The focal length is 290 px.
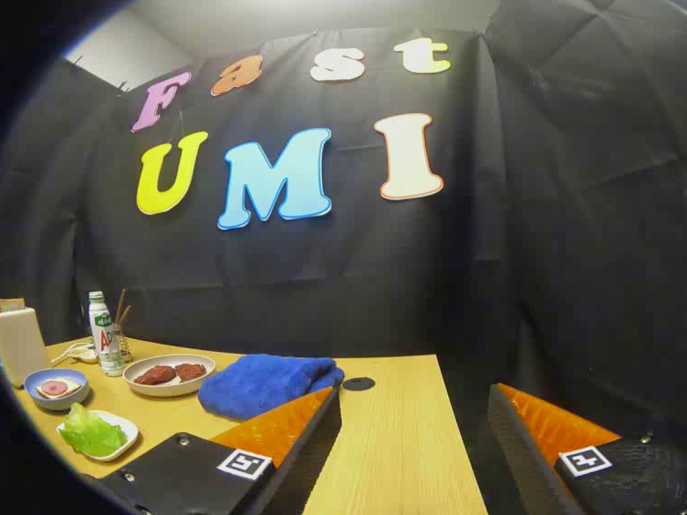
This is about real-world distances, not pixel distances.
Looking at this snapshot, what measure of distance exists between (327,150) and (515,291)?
63.8cm

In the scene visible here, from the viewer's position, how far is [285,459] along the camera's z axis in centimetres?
7.6

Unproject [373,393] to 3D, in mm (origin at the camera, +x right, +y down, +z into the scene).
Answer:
(39, 261, 445)

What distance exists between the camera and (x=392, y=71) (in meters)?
0.73

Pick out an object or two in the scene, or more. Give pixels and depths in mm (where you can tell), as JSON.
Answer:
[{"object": "small white tray", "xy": [124, 439]}, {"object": "blue bowl", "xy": [56, 386]}, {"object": "bottle", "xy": [105, 334]}, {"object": "cream toaster", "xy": [17, 344]}, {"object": "white plate", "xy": [168, 375]}, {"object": "wooden table", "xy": [396, 480], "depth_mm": 209}]

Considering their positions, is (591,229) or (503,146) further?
(503,146)

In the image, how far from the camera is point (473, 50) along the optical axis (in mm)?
648

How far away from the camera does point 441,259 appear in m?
0.68

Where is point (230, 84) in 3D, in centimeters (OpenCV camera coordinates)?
(-47.4, -72.0, 83.6)

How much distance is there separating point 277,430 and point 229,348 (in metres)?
0.73

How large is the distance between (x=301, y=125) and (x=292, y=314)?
1.938ft

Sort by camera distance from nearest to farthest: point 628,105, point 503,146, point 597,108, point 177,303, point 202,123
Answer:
point 628,105 → point 597,108 → point 503,146 → point 177,303 → point 202,123

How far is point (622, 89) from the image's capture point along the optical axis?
10.52 inches

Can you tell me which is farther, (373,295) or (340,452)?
(373,295)

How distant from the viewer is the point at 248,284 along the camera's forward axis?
0.74 meters

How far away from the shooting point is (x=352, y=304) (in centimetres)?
69.8

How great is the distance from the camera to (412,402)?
394 millimetres

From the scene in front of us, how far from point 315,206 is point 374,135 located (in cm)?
26.9
